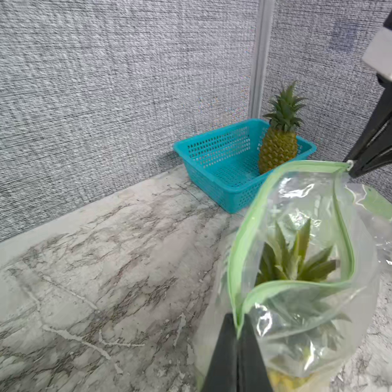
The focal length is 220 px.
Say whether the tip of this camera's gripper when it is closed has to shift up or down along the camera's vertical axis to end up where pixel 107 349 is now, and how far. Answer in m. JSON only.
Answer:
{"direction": "down", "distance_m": 0.163}

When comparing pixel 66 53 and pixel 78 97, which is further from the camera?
pixel 78 97

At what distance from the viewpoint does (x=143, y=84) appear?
0.617 m

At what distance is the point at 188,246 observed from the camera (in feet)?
1.578

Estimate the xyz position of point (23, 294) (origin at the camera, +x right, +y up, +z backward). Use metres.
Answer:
(-0.286, -0.156, -0.426)

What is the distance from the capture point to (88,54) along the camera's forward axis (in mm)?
534

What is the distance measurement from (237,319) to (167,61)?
67.1cm

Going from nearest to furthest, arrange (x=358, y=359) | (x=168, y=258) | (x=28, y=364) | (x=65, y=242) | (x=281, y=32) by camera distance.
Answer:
(x=358, y=359), (x=28, y=364), (x=168, y=258), (x=65, y=242), (x=281, y=32)

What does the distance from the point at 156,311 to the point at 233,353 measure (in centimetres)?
35.3

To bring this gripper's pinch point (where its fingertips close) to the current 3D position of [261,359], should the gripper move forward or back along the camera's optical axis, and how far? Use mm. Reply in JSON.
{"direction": "back", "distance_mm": 26}

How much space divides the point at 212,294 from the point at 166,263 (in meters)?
0.110

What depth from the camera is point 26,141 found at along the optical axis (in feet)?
1.769

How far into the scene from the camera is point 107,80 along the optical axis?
0.574 metres

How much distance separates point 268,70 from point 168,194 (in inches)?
21.88

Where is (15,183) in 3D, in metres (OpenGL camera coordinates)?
(-0.385, 0.024, -0.558)

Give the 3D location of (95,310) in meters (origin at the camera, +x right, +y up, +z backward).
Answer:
(-0.162, -0.179, -0.395)

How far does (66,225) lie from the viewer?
1.766 ft

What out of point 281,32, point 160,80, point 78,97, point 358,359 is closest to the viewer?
point 358,359

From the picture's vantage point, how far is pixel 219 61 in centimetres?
71.1

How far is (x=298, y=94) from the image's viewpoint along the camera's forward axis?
701mm

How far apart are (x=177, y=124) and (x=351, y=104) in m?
0.533

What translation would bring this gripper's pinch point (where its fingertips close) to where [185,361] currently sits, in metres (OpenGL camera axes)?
(-0.030, -0.178, -0.235)

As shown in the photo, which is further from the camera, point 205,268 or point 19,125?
point 19,125

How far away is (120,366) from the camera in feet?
1.096

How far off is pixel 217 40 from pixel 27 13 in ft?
1.473

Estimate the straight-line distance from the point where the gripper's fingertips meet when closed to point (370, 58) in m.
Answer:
0.190

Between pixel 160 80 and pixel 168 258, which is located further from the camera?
pixel 160 80
